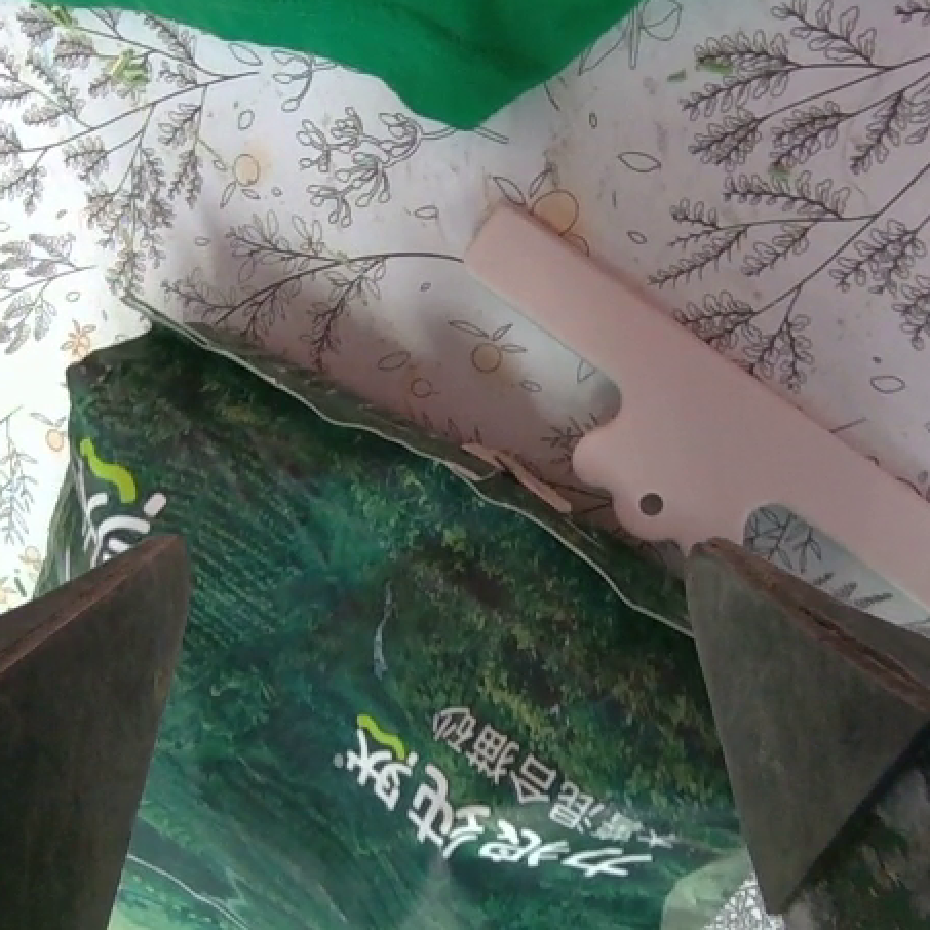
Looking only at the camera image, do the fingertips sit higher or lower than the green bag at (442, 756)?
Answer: higher
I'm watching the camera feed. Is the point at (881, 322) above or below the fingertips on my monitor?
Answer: above
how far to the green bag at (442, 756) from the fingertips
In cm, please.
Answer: 6.6 centimeters
